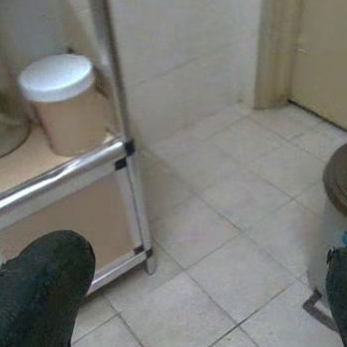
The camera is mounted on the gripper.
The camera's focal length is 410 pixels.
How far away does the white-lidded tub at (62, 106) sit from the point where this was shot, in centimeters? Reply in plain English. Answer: From the viewpoint of this photo, the white-lidded tub at (62, 106) is 60.8 centimeters away.
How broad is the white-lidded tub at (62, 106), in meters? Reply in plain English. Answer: The width across the white-lidded tub at (62, 106) works out to 0.102 meters.
